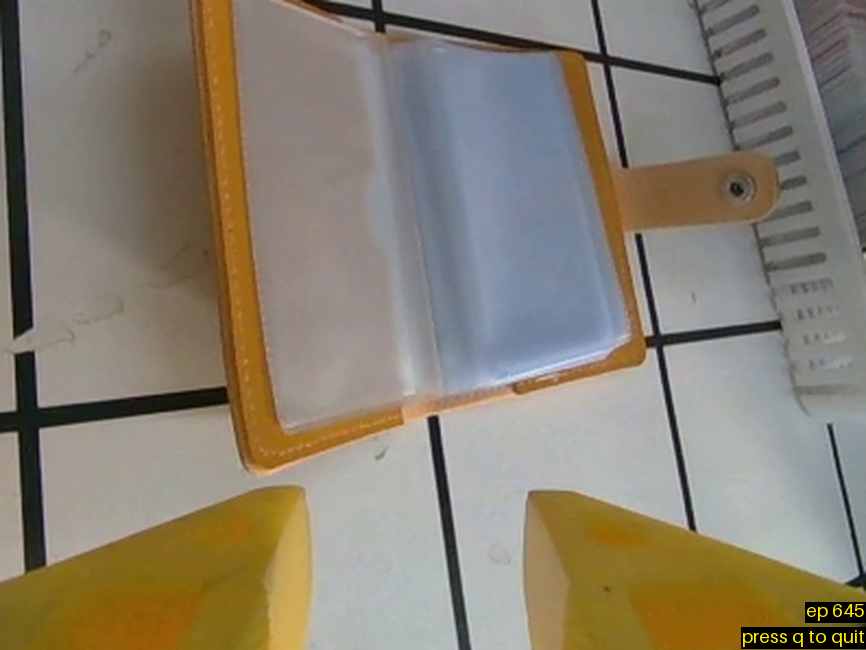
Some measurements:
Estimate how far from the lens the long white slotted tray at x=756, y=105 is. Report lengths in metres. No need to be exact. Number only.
0.33
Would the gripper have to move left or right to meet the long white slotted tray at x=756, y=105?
right
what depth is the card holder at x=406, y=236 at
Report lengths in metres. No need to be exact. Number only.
0.22
